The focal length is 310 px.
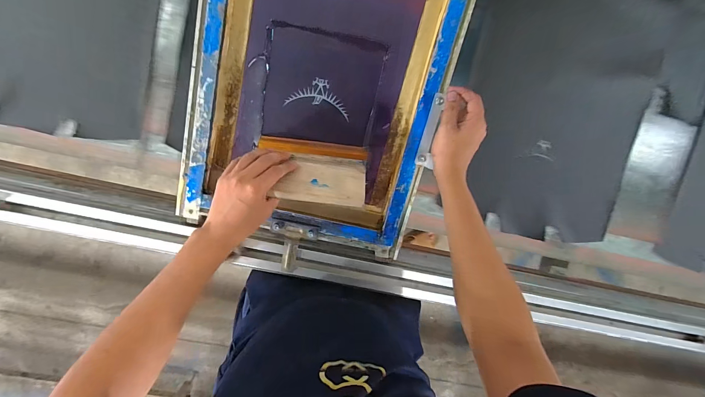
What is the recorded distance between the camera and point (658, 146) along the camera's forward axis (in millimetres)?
590

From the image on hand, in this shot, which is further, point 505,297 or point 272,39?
point 272,39

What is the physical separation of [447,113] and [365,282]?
33.2cm

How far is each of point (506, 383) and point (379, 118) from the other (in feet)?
1.332

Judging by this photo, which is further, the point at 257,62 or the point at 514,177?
the point at 514,177

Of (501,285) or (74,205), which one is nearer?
(501,285)

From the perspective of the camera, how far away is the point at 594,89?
616mm

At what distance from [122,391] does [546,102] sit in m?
0.871

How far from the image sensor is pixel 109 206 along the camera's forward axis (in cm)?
55.9

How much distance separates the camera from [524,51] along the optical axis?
70.3cm

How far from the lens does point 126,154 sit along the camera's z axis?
0.533m

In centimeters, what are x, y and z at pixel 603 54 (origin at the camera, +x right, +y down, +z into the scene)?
(49.5, -28.3, 60.1)

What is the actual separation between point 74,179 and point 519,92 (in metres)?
0.929

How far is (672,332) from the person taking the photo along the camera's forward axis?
0.639 m

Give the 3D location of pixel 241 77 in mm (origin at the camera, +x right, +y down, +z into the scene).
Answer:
(-181, -198, 497)

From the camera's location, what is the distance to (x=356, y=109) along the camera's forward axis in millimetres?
517

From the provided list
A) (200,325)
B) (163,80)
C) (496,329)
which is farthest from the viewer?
(200,325)

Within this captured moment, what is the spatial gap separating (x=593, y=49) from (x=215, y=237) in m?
0.781

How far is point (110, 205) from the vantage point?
559 mm

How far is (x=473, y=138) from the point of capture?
42.7 cm

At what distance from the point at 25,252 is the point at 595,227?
1894mm

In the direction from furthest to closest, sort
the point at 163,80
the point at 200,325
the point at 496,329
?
the point at 200,325 → the point at 163,80 → the point at 496,329

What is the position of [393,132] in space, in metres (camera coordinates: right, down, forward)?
(0.071, -0.114, 0.529)
